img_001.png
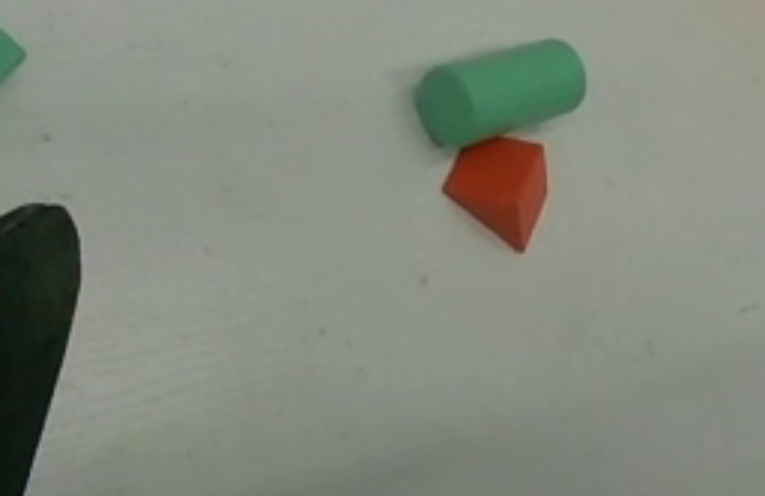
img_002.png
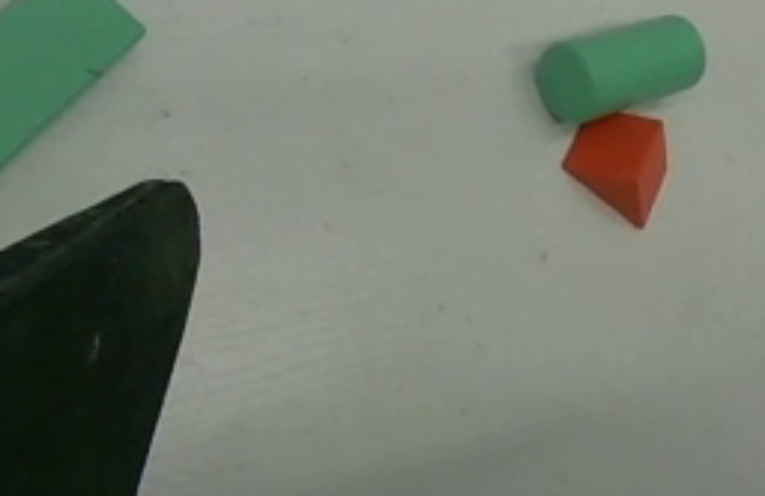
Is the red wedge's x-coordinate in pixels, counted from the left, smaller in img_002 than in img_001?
no
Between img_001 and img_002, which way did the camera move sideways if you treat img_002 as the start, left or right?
right
